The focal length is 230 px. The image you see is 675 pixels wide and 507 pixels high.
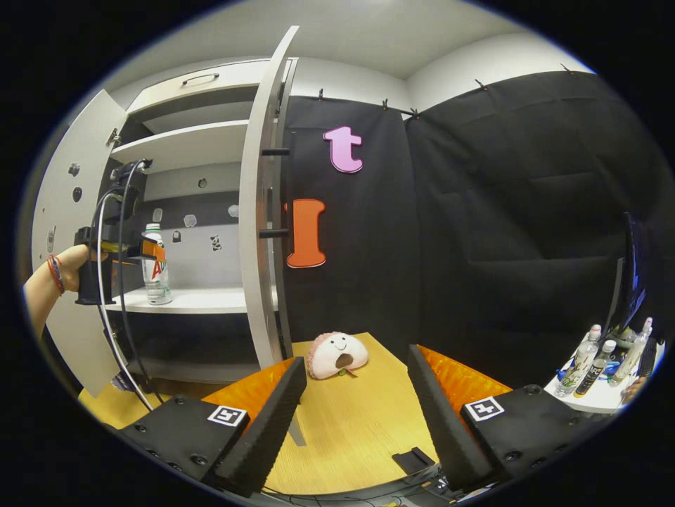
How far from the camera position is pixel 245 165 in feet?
0.584

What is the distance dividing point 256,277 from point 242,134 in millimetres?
481

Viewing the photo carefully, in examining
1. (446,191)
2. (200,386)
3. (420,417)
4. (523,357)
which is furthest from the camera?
(446,191)

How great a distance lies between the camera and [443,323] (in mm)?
957

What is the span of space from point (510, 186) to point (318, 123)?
2.955 feet

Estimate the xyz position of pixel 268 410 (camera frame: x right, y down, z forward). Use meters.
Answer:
(-0.032, 0.079, 0.074)

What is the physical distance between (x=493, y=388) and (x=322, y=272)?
2.839ft

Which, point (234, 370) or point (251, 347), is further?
point (251, 347)

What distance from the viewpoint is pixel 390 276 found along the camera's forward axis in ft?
3.317

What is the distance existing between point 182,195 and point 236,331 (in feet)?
1.846

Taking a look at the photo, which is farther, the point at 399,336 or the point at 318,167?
the point at 399,336

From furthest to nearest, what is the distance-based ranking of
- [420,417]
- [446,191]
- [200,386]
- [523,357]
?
1. [446,191]
2. [523,357]
3. [200,386]
4. [420,417]

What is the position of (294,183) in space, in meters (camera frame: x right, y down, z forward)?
(-0.176, -0.324, 0.870)

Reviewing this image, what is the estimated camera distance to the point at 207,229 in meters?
0.642

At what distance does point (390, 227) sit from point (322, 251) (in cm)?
33.9

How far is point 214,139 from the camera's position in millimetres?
452

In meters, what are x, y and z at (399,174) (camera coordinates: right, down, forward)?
(0.300, -0.438, 1.014)

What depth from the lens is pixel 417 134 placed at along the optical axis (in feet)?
3.408

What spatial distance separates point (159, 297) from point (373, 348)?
31.55 inches

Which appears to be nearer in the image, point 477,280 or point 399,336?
point 477,280

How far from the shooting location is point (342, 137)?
3.048 ft

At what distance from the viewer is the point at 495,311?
73.7cm

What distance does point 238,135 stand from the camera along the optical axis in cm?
45.7
